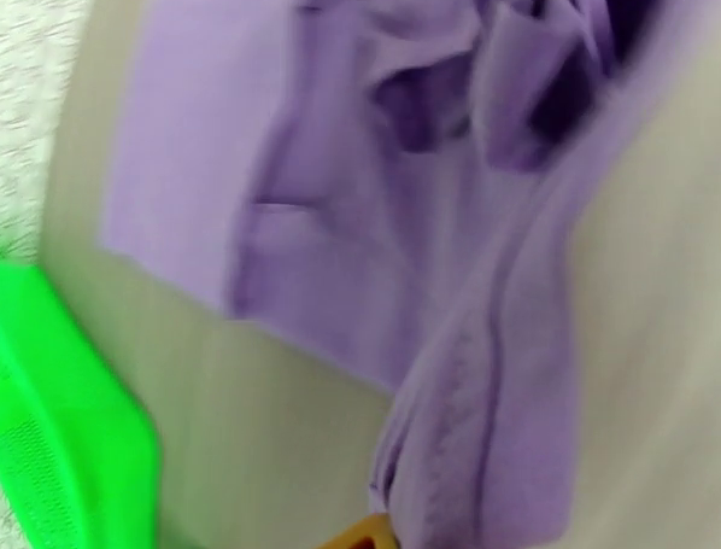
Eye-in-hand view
which nearer the cloth at [425, 245] vs the basket at [63, 449]: the cloth
pixel [186, 122] or pixel [480, 156] farther away: pixel [186, 122]
lens-to-pixel [236, 156] distance: 25.9 cm
the cloth at [425, 245]–the basket at [63, 449] distance: 25.2 cm
depth separation pixel [611, 424] to pixel [392, 163]: 4.4 cm
measured depth of pixel [264, 489]: 26.5 cm
distance between pixel [53, 524] and pixel [392, 163]: 49.3 cm
range to pixel [53, 524]: 40.0 cm
